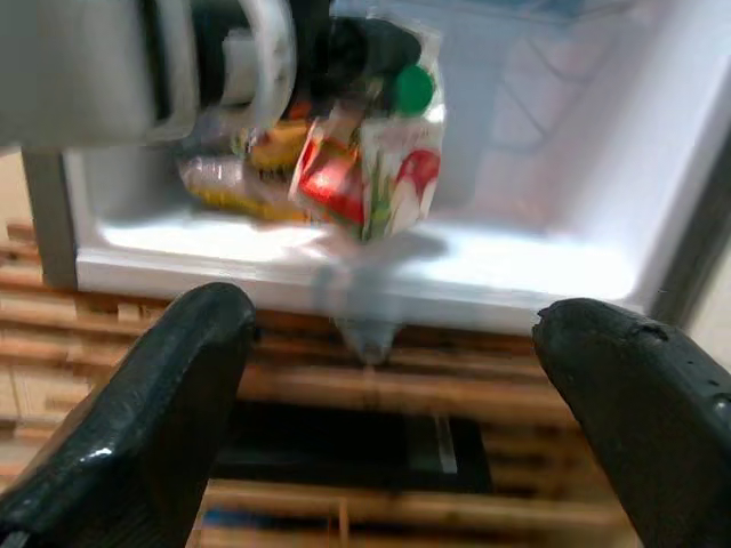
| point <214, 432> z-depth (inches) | 3.0 |
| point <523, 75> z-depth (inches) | 17.3 |
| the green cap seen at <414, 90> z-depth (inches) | 10.1 |
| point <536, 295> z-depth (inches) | 12.0 |
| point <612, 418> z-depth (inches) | 3.1 |
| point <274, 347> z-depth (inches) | 11.1 |
